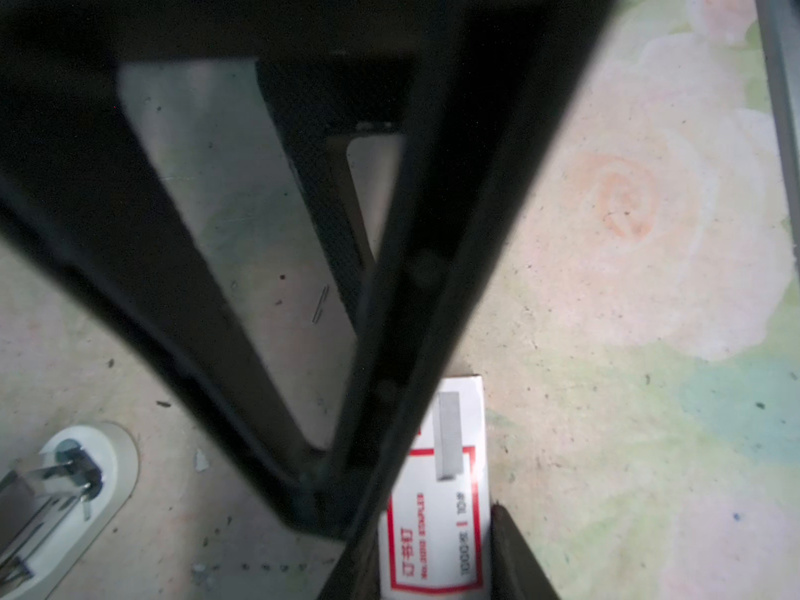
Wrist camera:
Q1. If the end effector should aim straight at the red-and-white box @ (434, 521), what in-plane move is needed? Use a full sentence.
A1. Getting the TCP in line with the red-and-white box @ (434, 521) takes 0.1 centimetres right and 0.8 centimetres up.

